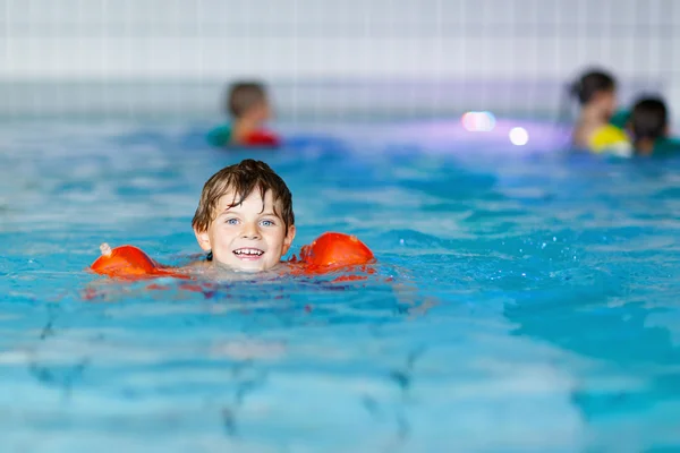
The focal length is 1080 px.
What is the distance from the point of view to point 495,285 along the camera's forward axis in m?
3.62

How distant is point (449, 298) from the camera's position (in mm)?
3414

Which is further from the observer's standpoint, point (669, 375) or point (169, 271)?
point (169, 271)

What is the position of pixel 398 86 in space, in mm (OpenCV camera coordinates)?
(587, -1408, 10883)

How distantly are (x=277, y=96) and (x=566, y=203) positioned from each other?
558 cm

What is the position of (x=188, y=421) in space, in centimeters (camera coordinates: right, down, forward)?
(-32, 42, 232)

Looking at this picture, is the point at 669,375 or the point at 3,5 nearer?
the point at 669,375

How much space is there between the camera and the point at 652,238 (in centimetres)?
462

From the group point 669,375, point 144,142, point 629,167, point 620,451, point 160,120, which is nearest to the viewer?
point 620,451

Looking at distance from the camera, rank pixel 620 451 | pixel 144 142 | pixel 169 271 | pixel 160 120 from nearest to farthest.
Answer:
pixel 620 451, pixel 169 271, pixel 144 142, pixel 160 120

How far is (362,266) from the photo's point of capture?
365 centimetres

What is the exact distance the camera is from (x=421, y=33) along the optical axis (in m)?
10.9

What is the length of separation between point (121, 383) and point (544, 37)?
29.4 ft

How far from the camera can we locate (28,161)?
289 inches

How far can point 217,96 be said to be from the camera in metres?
10.8

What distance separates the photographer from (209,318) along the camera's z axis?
10.2ft

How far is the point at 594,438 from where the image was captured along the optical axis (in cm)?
228

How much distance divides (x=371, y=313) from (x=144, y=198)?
115 inches

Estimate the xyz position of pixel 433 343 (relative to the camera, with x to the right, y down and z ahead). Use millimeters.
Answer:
(250, 314, 2893)

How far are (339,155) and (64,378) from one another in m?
5.33

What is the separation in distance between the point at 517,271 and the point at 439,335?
1.01 meters

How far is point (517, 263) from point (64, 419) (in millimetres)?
2155

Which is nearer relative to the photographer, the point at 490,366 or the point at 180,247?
the point at 490,366
